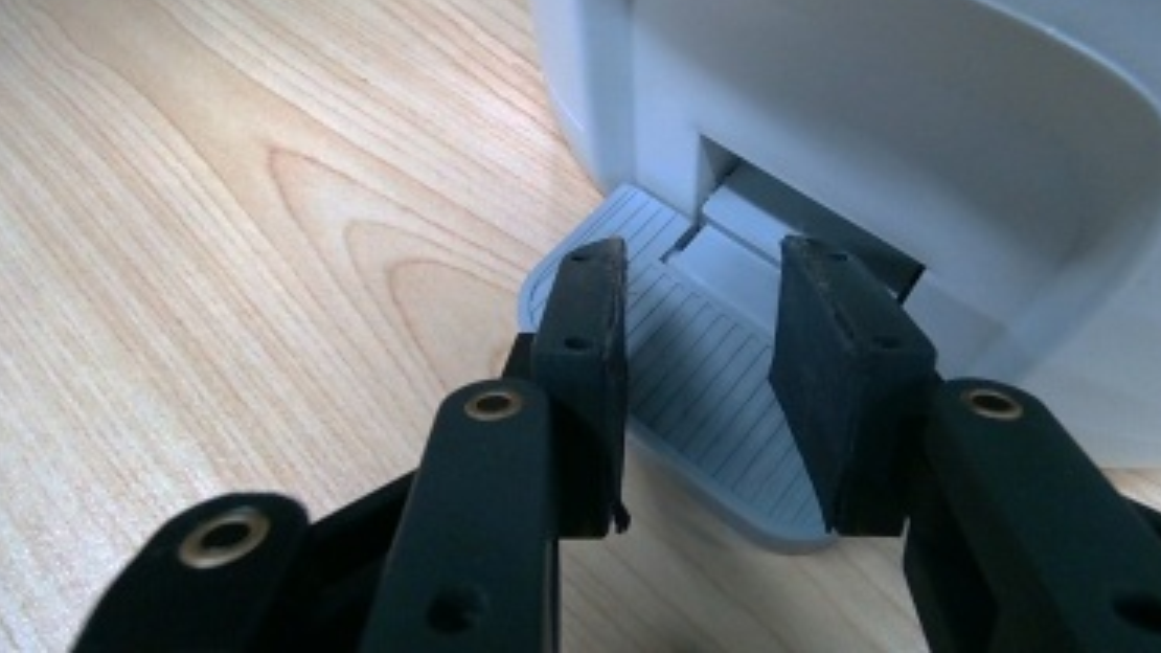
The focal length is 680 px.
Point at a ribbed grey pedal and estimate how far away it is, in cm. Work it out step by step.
Position in the image: (707, 415)
Edges: (645, 444), (755, 328)
Size in pixels = sqrt((755 - 645)^2 + (444 - 328)^2) = 160 px
Actual size: about 2.3 cm
Distance from the camera = focal length * actual size / size in pixels = 680 * 2.3 / 160 = 9.8 cm
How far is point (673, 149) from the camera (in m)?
0.12
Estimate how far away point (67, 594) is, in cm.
10.3
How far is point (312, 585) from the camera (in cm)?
5.8
